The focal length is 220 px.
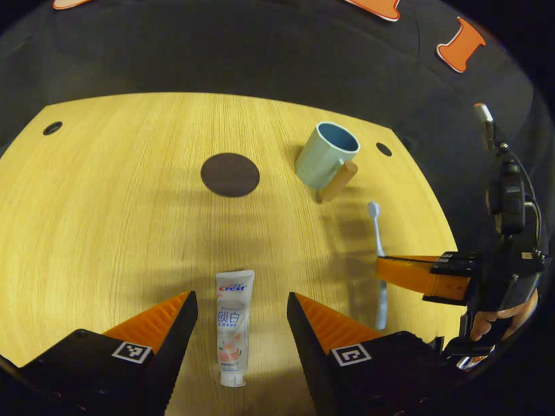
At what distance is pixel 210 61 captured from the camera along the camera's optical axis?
314 millimetres

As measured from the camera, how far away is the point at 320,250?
271mm

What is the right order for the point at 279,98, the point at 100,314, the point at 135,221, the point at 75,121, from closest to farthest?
the point at 100,314 < the point at 135,221 < the point at 75,121 < the point at 279,98

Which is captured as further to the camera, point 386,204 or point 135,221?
point 386,204

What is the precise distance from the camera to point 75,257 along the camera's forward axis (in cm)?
16.1

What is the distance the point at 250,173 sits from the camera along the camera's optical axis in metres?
0.30

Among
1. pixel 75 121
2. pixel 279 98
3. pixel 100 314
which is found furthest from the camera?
pixel 279 98

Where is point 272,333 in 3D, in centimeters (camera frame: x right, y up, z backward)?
(0.1, -15.3, -19.6)

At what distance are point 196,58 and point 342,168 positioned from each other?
35.9 centimetres

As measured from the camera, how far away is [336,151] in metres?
0.26

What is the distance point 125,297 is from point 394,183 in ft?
1.65

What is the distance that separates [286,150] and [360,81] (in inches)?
11.32

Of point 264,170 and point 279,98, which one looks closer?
point 264,170

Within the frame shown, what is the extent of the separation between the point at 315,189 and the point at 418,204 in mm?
274

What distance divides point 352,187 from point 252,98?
31.1 cm

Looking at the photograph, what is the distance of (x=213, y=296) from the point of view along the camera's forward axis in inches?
7.85

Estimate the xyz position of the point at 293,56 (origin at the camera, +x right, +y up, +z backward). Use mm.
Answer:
(47, 339, -329)

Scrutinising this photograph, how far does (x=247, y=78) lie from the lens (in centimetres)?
37.5

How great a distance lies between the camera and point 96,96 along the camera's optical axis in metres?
0.30

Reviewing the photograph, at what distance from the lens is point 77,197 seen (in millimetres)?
195

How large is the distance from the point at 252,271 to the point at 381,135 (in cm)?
53.6

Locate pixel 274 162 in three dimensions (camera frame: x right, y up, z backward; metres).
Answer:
(-0.004, 0.080, -0.330)

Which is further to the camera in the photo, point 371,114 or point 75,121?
point 371,114
